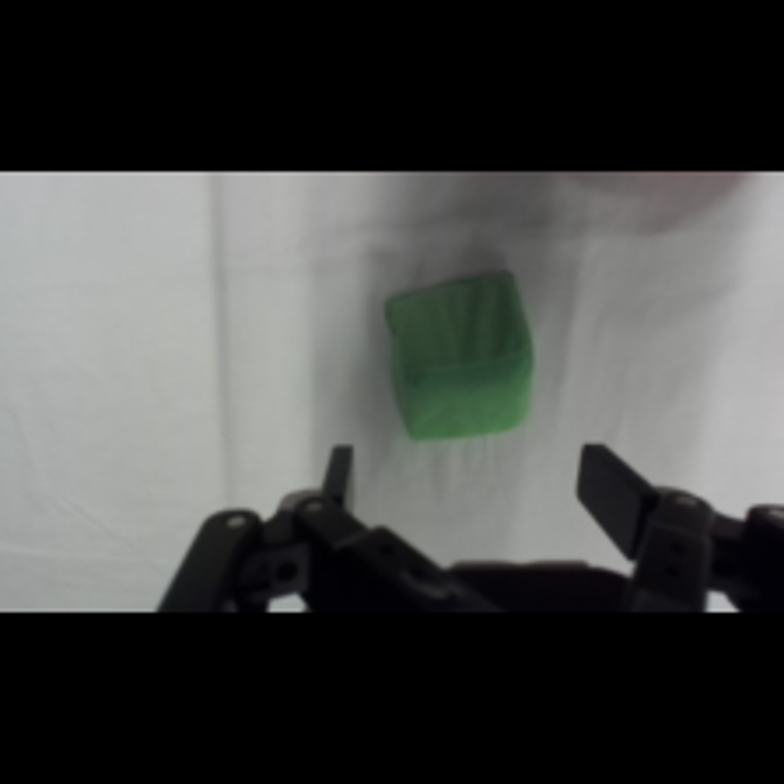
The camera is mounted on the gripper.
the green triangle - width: 7.9 cm
